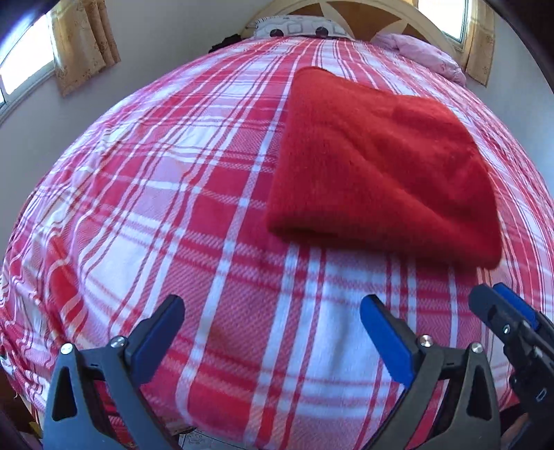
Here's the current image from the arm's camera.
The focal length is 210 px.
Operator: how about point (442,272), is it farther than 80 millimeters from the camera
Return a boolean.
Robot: True
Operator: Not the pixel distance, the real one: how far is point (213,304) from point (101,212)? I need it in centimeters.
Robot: About 14.0 centimeters
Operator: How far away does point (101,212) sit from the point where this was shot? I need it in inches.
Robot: About 5.7 inches
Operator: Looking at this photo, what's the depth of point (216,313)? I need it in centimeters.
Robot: About 10.5 centimeters
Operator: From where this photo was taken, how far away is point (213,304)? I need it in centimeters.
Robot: About 10.7 centimeters
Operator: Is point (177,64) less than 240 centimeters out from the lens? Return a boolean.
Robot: True
